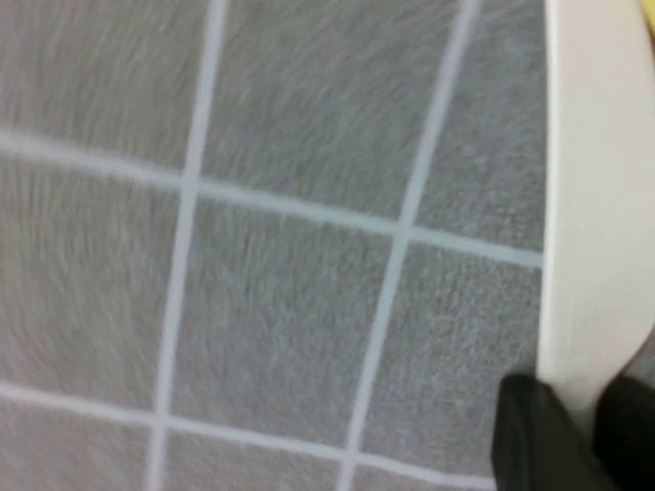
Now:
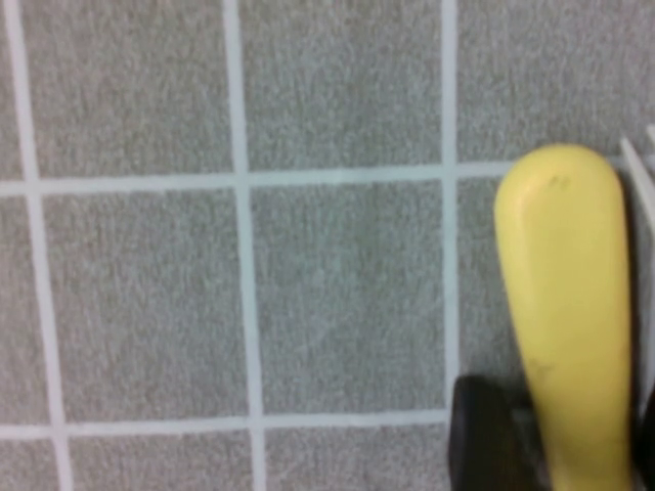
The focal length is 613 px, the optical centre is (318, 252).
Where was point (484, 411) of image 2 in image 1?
on the gripper
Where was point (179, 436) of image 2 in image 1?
out of view
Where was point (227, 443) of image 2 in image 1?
out of view
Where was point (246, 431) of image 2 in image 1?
out of view
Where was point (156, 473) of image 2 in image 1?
out of view
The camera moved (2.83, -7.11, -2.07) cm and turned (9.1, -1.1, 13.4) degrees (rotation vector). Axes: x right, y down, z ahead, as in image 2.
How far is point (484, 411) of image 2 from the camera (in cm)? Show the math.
In image 1: it moves with the camera, so can't triangulate
Depth by eye ≈ 9.9 cm
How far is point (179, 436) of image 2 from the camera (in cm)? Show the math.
In image 1: out of view, so can't triangulate
Depth by eye ≈ 12.2 cm
